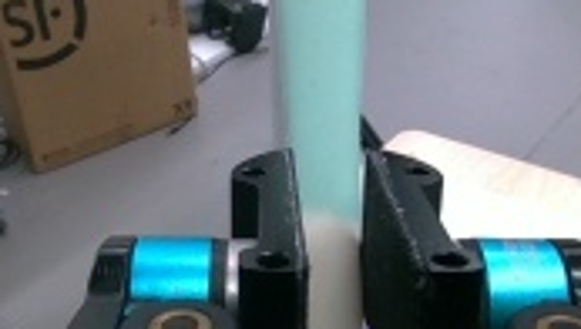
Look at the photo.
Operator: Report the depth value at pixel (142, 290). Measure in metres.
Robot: 0.08
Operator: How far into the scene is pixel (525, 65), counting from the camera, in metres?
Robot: 2.46
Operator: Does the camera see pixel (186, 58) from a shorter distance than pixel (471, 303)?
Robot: no
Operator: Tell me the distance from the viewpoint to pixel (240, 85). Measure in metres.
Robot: 2.40
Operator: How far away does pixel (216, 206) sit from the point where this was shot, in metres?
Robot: 1.84
